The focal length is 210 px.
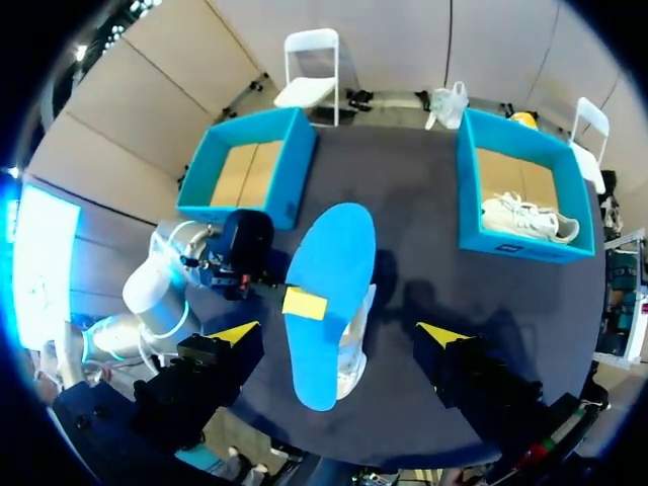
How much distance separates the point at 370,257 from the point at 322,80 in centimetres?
150.4

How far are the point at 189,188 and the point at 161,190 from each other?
1554 millimetres

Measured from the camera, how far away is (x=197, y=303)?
1.930 feet

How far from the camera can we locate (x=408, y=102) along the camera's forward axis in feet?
4.64

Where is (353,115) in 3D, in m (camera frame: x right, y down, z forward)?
(0.125, -1.092, 1.505)

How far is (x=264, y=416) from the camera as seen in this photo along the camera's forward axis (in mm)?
461

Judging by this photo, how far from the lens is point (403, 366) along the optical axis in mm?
417

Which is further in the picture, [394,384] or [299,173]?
[299,173]

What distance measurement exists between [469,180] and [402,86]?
147.6cm

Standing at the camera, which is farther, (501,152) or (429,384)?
(501,152)

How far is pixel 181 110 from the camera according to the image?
1.40 m

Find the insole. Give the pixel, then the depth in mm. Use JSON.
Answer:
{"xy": [325, 305], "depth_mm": 201}

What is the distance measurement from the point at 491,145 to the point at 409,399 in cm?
68.5

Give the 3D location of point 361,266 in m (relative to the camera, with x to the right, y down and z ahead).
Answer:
(0.022, 0.017, 0.205)

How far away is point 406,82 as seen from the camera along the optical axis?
1217 mm

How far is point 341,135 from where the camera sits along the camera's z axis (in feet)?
1.86

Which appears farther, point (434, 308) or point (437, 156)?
point (437, 156)

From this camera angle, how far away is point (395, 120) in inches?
55.45
